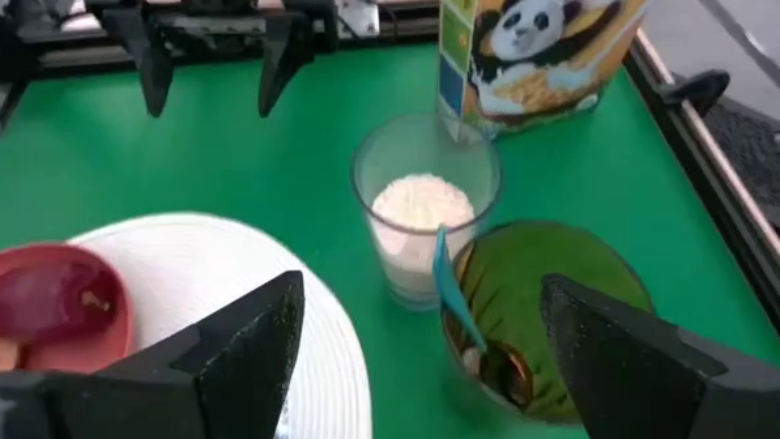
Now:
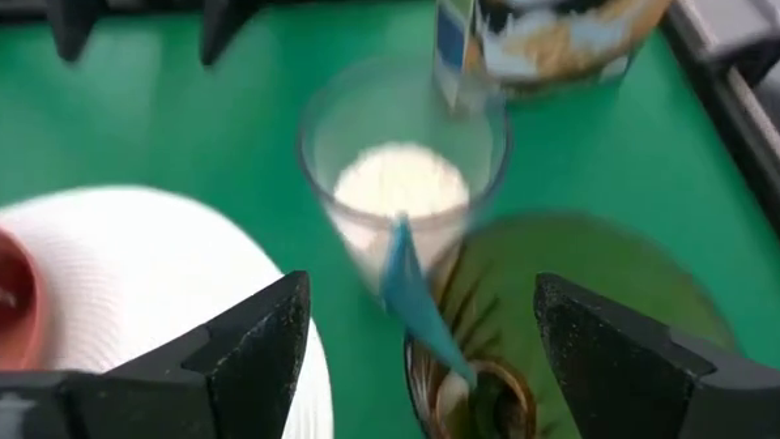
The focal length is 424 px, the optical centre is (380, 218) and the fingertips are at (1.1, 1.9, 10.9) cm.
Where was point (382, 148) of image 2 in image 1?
[405, 179]
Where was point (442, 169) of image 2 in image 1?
[452, 192]
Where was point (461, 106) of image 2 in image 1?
[462, 138]
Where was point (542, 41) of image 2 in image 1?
[525, 86]
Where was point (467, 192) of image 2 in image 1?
[472, 208]
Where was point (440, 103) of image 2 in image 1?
[446, 137]
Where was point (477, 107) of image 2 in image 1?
[475, 139]
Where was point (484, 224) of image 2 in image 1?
[488, 231]
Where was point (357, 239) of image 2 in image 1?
[390, 248]
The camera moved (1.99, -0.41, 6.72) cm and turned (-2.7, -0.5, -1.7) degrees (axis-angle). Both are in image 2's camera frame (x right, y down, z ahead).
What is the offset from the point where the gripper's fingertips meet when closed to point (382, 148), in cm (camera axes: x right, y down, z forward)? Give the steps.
In image 1: (405, 179)
Lens distortion: small
With the camera's turn undone = (405, 179) rotated by (2.7, 0.5, 1.7) degrees = (410, 160)
Disparity in x = 410 - 382 = 28 px
Pixels from centre = 410 - 380 = 30 px
Depth = (focal length × move right - pixels from centre × move ahead) / disparity = (424 × 1.99 - 30 × 6.72) / 28 = (843.76 - 201.6) / 28 = 642.16 / 28 = 22.9 cm
Right of the camera = (x - centre x) × depth / focal length = (382 - 380) × 22.9 / 424 = 0.1 cm
Down from the camera = (y - centre y) × depth / focal length = (148 - 218) × 22.9 / 424 = -3.8 cm
From the fingertips = (right, down, depth) - fingertips = (0.1, -3.8, 22.9) - (1.1, 1.9, 10.9) = (-1.0, -5.7, 12.0) cm
Between the fingers? no
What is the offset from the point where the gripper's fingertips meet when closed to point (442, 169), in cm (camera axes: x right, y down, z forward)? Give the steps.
In image 1: (452, 192)
Lens distortion: small
With the camera's turn undone = (452, 192) rotated by (2.7, 0.5, 1.7) degrees = (457, 174)
Disparity in x = 457 - 442 = 15 px
Pixels from centre = 457 - 380 = 77 px
Depth = (focal length × move right - pixels from centre × move ahead) / disparity = (424 × 1.99 - 77 × 6.72) / 15 = (843.76 - 517.44) / 15 = 326.32 / 15 = 21.8 cm
Right of the camera = (x - centre x) × depth / focal length = (442 - 380) × 21.8 / 424 = 3.2 cm
Down from the camera = (y - centre y) × depth / focal length = (169 - 218) × 21.8 / 424 = -2.5 cm
From the fingertips = (right, down, depth) - fingertips = (3.2, -2.5, 21.8) - (1.1, 1.9, 10.9) = (2.1, -4.4, 10.9) cm
Between the fingers? no
